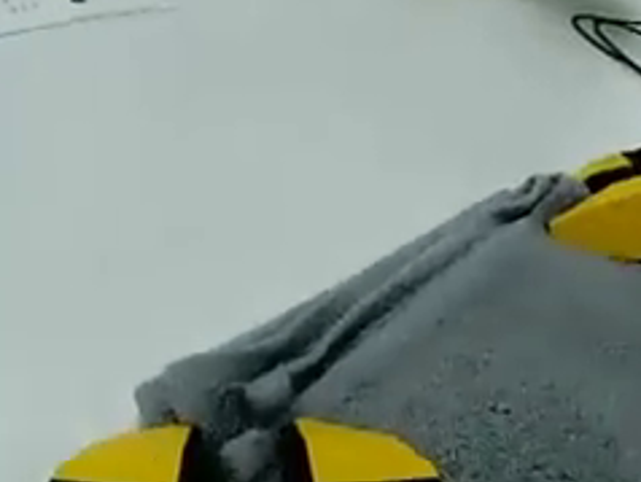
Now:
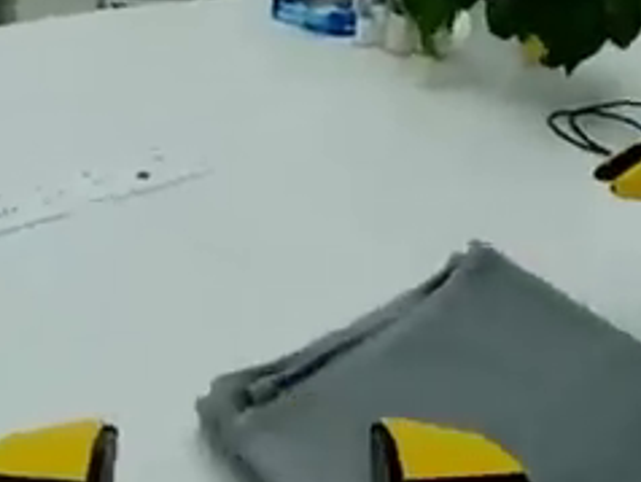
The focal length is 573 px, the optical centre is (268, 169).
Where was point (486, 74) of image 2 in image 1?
out of view
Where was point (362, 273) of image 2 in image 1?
[387, 162]
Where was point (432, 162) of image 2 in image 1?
[454, 38]
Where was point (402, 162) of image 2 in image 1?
[419, 31]
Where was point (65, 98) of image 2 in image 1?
out of view
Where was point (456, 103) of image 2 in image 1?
out of view
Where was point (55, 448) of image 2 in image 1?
on the gripper
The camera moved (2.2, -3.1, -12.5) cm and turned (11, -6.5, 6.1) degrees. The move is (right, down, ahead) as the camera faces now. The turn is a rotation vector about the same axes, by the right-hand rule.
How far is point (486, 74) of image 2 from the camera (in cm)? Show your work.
Match in image 1: out of view, so can't triangulate
Estimated depth: about 78.5 cm
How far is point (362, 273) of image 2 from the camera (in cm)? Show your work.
Match in image 1: (387, 162)
Lens distortion: small
Without the rotation = (387, 162) rotated by (-11, 6.5, -6.1) degrees = (464, 258)
Disparity in x = 464 - 362 = 102 px
Pixels from centre = 464 - 268 = 196 px
Depth = (focal length * move right - pixels from centre * move ahead) / disparity = (573 * 2.2 - 196 * (-12.5)) / 102 = (1260.6 - (-2450)) / 102 = 3710.6 / 102 = 36.4 cm
